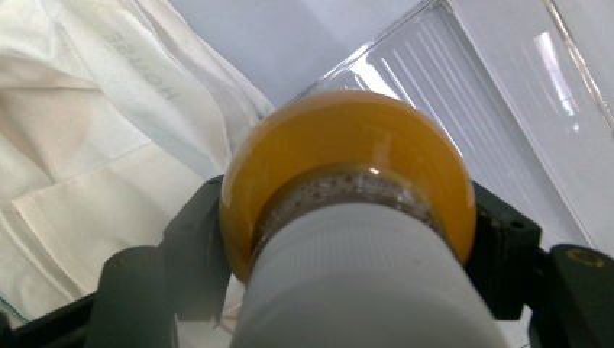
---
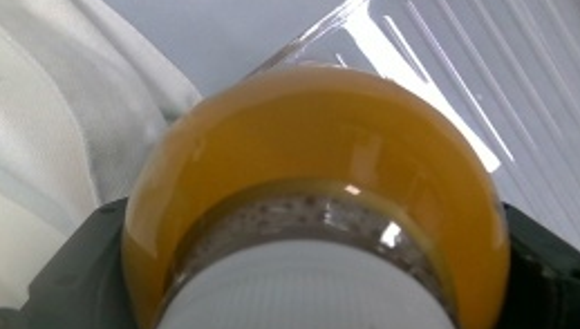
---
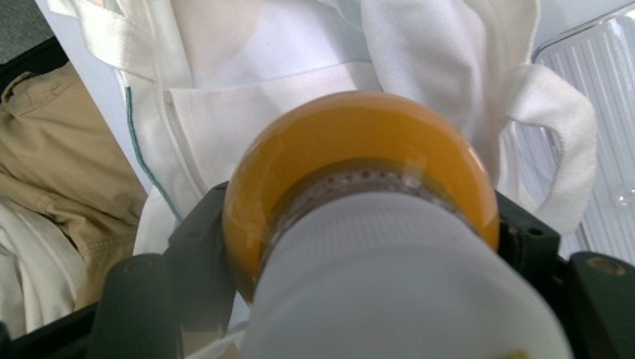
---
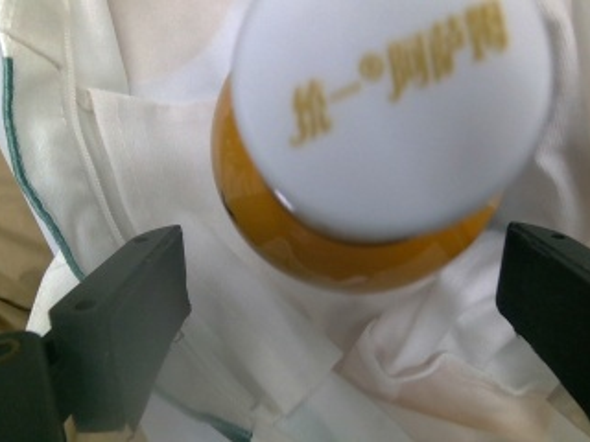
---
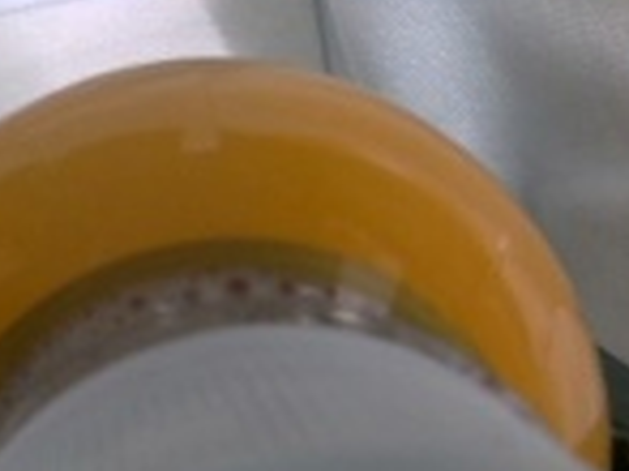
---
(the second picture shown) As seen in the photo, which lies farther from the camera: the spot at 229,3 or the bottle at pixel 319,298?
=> The spot at 229,3 is the more distant one.
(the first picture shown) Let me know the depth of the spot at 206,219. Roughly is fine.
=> 8 cm from the camera.
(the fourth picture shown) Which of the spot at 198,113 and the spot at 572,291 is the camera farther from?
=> The spot at 198,113 is deeper.
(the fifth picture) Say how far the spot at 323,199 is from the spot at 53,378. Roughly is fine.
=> Roughly 3 cm.
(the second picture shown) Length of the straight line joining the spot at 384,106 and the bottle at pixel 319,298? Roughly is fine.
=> Roughly 4 cm.
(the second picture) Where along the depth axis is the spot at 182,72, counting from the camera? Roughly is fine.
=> Roughly 20 cm from the viewpoint.
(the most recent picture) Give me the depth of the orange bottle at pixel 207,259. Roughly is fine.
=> Somewhere near 9 cm.
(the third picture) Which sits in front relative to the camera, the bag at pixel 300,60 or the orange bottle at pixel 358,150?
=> It looks like the orange bottle is nearer.
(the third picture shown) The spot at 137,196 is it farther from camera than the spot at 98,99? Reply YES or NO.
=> YES.
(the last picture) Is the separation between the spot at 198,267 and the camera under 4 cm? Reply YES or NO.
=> NO.
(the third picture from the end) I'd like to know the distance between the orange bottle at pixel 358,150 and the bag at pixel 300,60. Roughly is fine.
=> Roughly 17 cm in a straight line.
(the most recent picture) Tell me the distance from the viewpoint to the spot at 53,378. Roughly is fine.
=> Around 8 cm.
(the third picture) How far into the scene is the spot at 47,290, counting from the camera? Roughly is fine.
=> Maybe 32 cm.
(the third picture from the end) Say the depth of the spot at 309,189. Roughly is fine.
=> I'd say 8 cm.
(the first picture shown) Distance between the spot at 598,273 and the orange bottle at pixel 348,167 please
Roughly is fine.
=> Close to 5 cm.
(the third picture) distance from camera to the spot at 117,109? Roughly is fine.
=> It's 25 cm away.
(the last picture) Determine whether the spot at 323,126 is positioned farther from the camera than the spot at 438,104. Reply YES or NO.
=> NO.
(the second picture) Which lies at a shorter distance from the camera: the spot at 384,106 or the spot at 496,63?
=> It looks like the spot at 384,106 is nearer.
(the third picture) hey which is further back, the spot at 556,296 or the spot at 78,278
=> Farther: the spot at 78,278
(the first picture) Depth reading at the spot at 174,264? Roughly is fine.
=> That's 7 cm.
